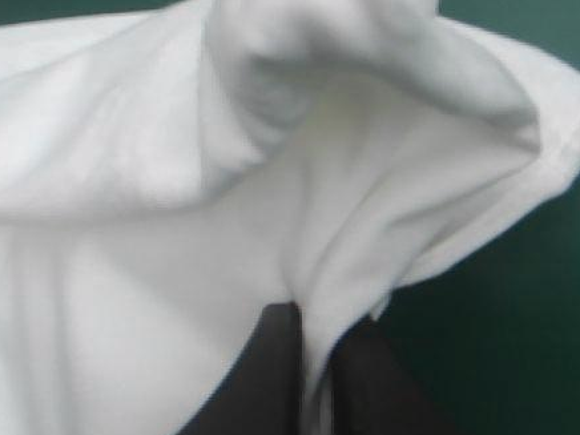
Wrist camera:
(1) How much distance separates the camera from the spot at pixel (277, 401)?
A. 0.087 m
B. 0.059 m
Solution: A.
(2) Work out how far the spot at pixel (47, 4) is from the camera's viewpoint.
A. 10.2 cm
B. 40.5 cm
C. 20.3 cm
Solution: C.
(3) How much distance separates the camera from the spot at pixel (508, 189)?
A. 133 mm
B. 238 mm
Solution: A.
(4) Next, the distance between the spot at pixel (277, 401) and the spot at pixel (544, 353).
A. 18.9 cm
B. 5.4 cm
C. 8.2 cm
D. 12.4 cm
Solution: C.
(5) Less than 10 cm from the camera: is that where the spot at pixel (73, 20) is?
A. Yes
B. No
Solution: B.
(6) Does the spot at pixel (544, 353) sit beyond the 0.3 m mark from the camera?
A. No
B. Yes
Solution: A.
